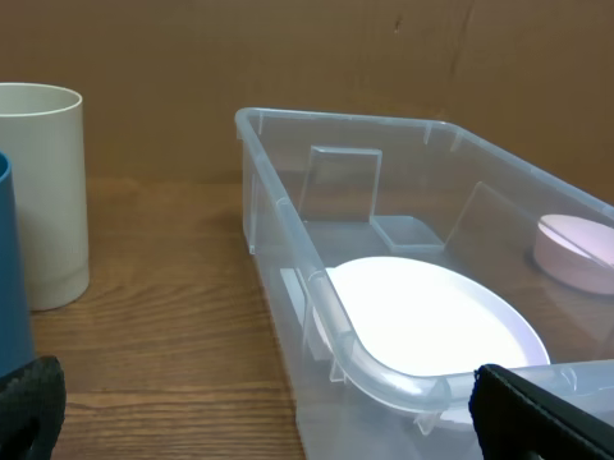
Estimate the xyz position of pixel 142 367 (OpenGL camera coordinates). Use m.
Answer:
(-0.121, -0.101, -0.296)

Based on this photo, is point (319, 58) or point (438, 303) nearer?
point (438, 303)

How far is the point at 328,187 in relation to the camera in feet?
1.705

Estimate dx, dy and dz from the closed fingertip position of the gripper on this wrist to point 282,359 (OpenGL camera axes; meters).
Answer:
(-0.011, -0.068, -0.230)

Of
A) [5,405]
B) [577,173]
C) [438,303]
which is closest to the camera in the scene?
[5,405]

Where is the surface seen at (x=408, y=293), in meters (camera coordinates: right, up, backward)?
(0.093, -0.059, -0.394)

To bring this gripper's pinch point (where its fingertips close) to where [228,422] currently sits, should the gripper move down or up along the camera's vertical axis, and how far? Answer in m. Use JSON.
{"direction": "down", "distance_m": 0.094}

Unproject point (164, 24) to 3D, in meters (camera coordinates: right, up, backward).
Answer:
(-0.174, 0.251, -0.492)

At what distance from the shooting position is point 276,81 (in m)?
0.559

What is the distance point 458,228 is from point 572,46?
1.209ft

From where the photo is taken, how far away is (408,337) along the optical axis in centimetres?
34.8

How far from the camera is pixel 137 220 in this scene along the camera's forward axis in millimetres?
478

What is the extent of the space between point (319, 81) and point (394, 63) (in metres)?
0.108

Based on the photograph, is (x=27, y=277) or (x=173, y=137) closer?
(x=27, y=277)

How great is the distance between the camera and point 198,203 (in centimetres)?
53.8

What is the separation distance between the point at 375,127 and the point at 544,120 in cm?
35.6

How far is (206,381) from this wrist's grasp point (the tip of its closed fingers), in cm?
22.5

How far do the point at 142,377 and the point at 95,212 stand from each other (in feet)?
0.868

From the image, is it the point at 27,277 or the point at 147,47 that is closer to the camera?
the point at 27,277

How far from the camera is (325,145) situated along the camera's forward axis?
1.619ft

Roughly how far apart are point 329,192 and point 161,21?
29.3 cm

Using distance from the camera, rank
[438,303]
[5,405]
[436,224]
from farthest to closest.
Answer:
[436,224], [438,303], [5,405]

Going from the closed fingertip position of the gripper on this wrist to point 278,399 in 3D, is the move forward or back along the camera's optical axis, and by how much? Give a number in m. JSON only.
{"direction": "forward", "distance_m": 0.200}

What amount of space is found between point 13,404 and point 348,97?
0.578 m

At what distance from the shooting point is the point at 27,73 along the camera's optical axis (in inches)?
18.99

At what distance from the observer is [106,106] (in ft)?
1.719

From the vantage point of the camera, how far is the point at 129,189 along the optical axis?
21.45 inches
